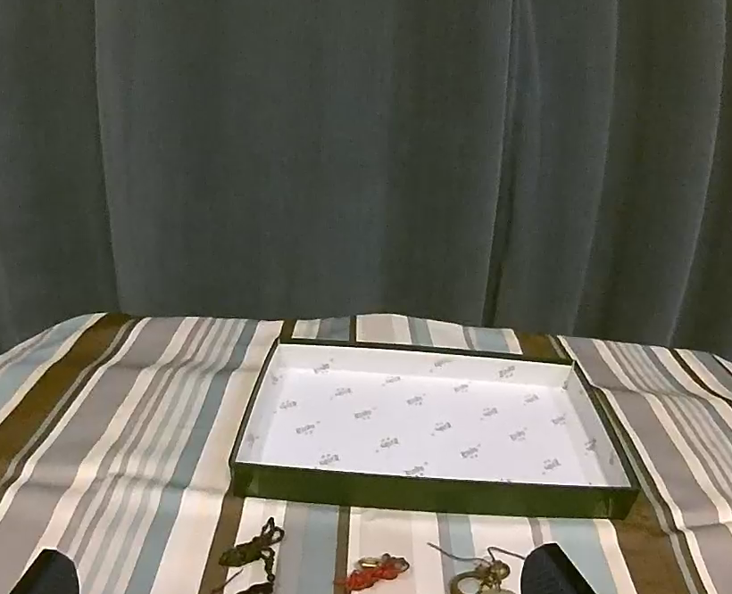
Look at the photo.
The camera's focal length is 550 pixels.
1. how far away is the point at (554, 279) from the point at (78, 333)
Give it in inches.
30.8in
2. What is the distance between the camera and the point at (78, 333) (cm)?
66.0cm
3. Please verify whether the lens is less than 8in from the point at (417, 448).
No
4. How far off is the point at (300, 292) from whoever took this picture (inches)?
37.1in
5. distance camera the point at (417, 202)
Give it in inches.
34.9in
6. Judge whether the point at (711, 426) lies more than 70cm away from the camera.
No
